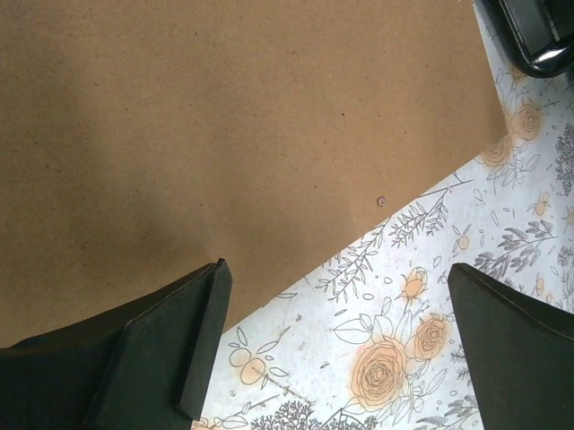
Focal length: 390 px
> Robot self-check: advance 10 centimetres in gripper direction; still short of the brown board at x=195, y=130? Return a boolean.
False
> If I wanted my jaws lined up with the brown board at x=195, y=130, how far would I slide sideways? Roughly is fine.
0.06 metres to the left
